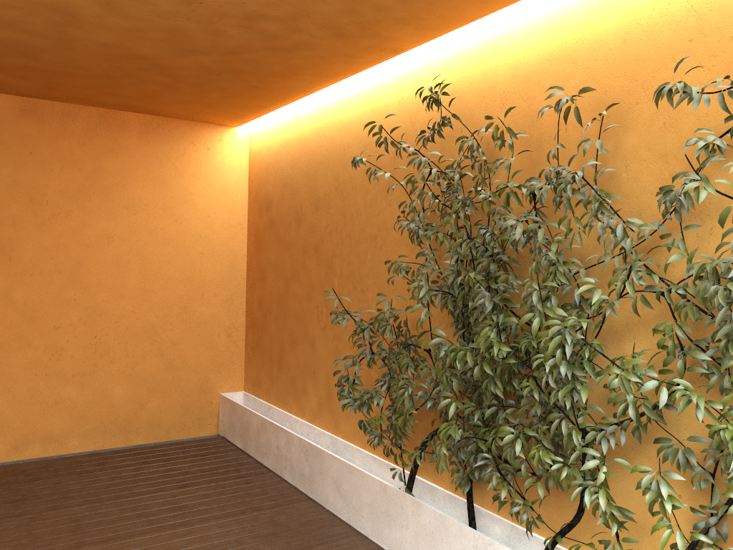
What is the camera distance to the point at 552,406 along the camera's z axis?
8.85 feet

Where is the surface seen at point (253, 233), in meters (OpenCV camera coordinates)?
(-1.10, -0.40, 6.17)

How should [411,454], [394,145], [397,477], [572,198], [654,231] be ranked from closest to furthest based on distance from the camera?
1. [654,231]
2. [572,198]
3. [411,454]
4. [394,145]
5. [397,477]

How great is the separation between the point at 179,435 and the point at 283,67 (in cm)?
360

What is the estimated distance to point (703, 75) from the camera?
8.01ft

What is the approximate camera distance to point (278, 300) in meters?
5.67

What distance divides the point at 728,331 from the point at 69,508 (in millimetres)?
4103

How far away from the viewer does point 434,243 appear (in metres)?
3.81

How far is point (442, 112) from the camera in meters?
3.77

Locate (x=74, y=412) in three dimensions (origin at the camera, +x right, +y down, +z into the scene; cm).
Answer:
(-252, 119, 549)

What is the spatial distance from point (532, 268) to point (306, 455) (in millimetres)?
2771

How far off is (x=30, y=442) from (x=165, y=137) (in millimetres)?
2883

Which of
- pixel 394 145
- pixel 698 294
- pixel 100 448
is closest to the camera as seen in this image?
pixel 698 294

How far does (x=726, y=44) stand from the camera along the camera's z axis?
237cm

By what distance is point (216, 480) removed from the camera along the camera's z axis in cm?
488

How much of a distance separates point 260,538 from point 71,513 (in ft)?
4.35

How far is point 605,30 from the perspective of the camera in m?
2.82

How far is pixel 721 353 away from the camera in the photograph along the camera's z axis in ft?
7.25

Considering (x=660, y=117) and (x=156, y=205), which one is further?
(x=156, y=205)

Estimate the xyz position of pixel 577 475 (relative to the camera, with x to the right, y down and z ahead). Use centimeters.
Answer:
(82, 78, 247)

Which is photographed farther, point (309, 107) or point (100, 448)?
point (100, 448)

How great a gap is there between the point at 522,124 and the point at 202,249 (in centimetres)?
372

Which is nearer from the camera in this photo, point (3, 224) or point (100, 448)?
point (3, 224)
